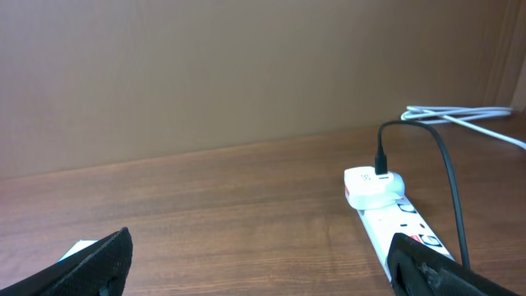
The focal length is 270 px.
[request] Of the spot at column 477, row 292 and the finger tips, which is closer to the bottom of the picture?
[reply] the spot at column 477, row 292
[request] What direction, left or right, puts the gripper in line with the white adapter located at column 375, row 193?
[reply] right
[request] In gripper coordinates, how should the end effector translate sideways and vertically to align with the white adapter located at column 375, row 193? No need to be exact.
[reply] 14 centimeters right and 11 centimeters down
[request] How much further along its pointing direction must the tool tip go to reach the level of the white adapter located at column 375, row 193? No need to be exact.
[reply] 20 centimeters
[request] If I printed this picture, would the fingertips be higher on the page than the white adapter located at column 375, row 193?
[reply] no
